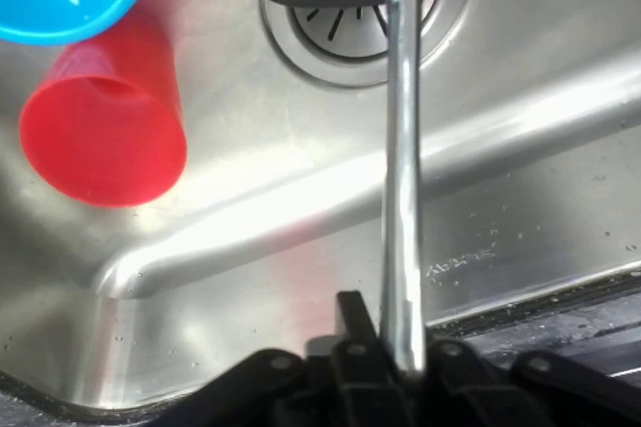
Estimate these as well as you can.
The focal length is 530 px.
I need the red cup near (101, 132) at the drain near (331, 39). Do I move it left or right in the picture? Right
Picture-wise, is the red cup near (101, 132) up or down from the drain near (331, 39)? Down
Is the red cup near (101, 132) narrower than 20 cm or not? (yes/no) Yes
